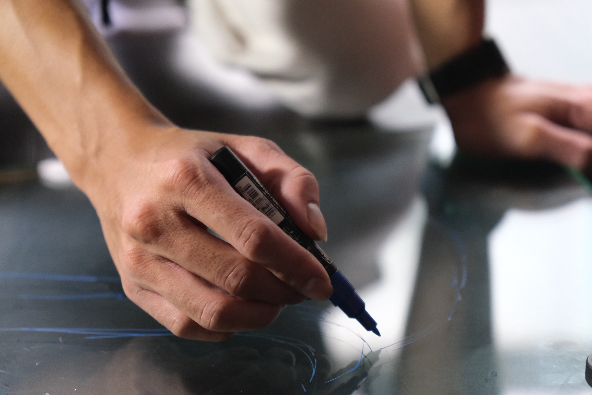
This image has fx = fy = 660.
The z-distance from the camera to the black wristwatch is 53.7cm.
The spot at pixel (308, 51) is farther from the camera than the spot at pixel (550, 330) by 28.2cm.
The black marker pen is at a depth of 30.9cm.
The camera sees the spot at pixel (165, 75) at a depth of 66.9cm.
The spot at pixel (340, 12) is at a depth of 58.4cm.
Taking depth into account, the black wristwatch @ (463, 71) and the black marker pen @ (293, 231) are 29.1cm apart.
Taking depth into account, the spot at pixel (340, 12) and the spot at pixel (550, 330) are 35.8cm apart.
